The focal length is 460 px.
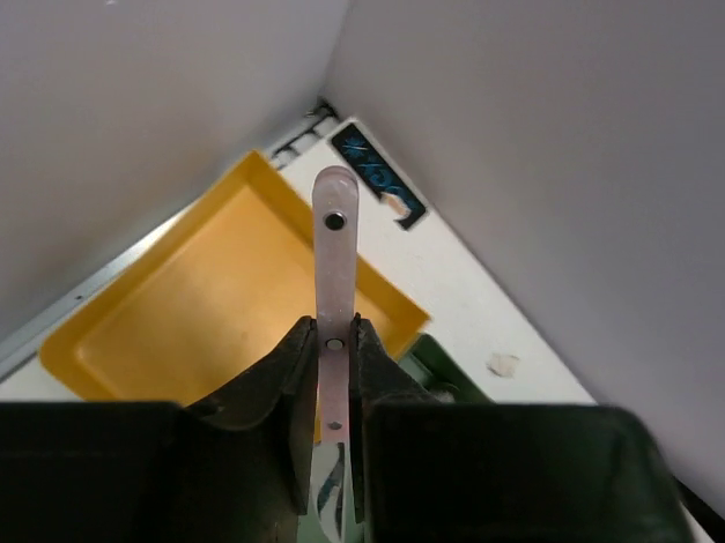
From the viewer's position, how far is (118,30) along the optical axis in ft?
0.611

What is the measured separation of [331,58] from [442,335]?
262 mm

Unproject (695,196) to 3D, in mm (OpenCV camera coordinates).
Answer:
(177, -40, 244)

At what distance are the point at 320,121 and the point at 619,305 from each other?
0.311 meters

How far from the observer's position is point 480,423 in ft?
0.109

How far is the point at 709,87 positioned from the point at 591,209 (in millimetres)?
107

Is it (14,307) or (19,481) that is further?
(14,307)

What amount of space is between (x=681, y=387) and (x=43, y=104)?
1.485 feet

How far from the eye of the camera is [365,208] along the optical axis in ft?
1.363

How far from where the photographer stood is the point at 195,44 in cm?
23.3

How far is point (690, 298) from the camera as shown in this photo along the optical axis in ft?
0.963

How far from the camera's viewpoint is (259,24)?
0.262 metres

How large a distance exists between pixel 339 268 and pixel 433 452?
0.098m

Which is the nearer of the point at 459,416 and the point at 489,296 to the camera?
the point at 459,416

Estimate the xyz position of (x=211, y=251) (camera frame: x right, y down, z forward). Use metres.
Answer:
(-0.123, -0.016, 0.366)

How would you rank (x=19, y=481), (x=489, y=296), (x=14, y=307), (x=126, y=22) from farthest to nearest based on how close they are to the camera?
(x=489, y=296) > (x=14, y=307) > (x=126, y=22) > (x=19, y=481)

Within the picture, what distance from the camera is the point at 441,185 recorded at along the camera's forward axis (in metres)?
0.405

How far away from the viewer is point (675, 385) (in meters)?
0.363

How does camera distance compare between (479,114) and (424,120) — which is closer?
(479,114)

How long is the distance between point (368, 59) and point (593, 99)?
0.182 m

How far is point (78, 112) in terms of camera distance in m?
0.208

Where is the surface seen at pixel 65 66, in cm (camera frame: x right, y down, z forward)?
(-12.0, -8.3, 18.0)

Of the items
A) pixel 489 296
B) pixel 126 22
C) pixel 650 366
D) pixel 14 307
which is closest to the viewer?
pixel 126 22
